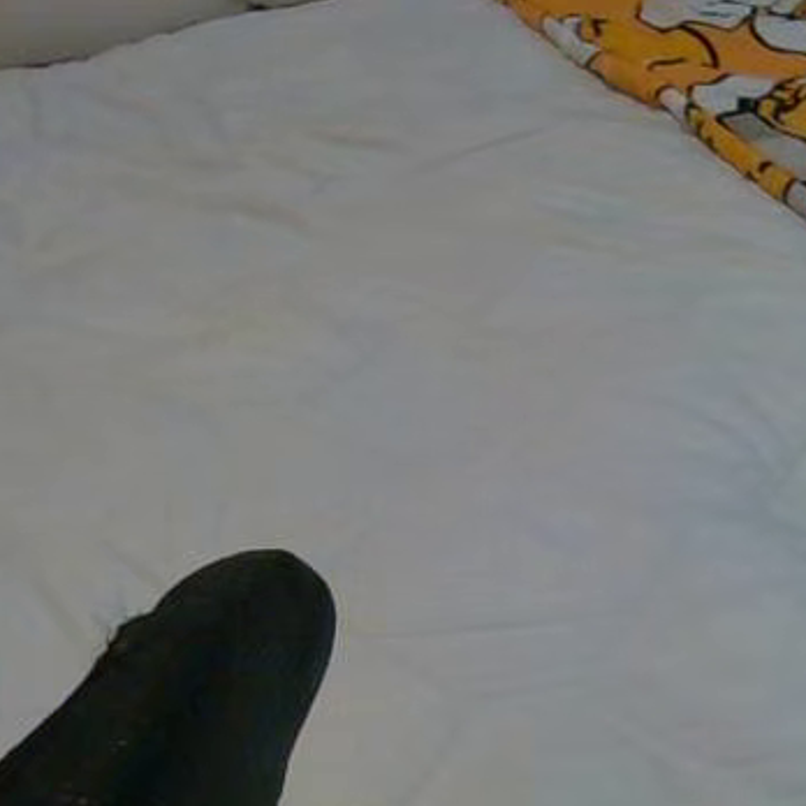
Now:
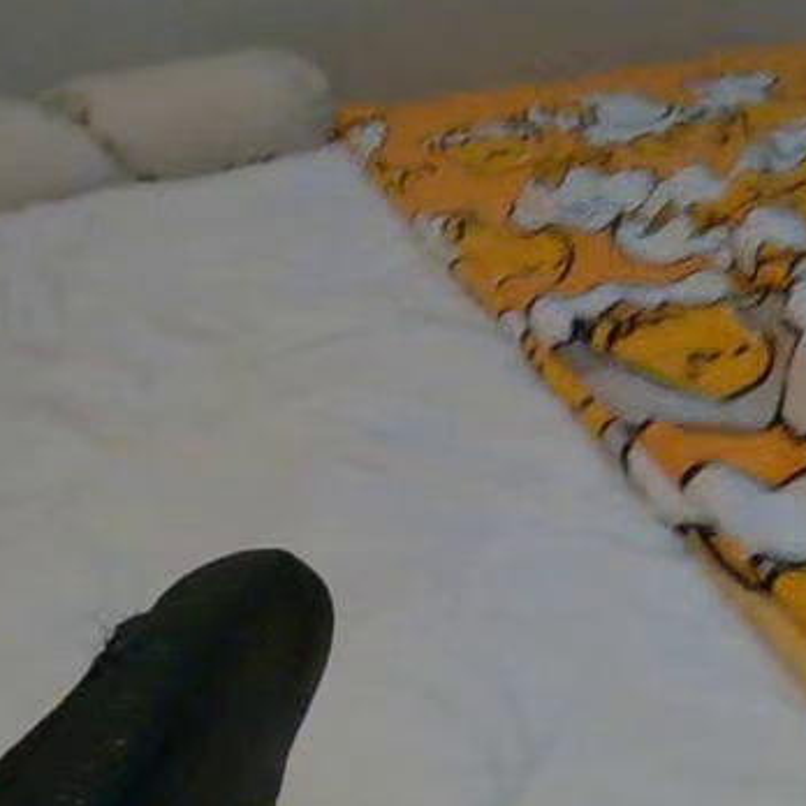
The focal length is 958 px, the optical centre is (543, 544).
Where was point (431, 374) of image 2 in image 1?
[603, 157]
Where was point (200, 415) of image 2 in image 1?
[386, 204]
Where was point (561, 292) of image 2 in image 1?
[715, 78]
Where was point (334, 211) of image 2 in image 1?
[458, 26]
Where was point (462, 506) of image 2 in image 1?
[666, 261]
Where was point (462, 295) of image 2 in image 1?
[613, 93]
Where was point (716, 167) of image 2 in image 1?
out of view
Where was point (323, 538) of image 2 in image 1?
[540, 293]
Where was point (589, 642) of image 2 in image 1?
out of view
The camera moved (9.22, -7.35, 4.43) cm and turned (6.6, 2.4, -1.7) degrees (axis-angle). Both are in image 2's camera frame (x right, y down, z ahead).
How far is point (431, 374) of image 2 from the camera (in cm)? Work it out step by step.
Same point in image 1: (603, 157)
Lens distortion: small
Corrected for the turn = (603, 157) rotated by (-6.6, -2.4, 1.7) degrees = (571, 282)
Shift in x = 571 - 431 = 140 px
Pixels from centre = 571 - 543 = 28 px
Depth = (focal length * move right - pixels from centre * move ahead) / shift = (958 * 9.22 - 28 * 4.43) / 140 = (8832.76 - 124.04) / 140 = 8708.72 / 140 = 62.2 cm
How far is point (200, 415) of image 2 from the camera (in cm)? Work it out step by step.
Same point in image 1: (386, 204)
Lens distortion: small
Corrected for the turn = (386, 204) rotated by (-6.6, -2.4, 1.7) degrees = (359, 317)
Shift in x = 359 - 200 = 159 px
Pixels from centre = 359 - 543 = -184 px
Depth = (focal length * move right - pixels from centre * move ahead) / shift = (958 * 9.22 - (-184) * 4.43) / 159 = (8832.76 - (-815.12)) / 159 = 9647.88 / 159 = 60.7 cm
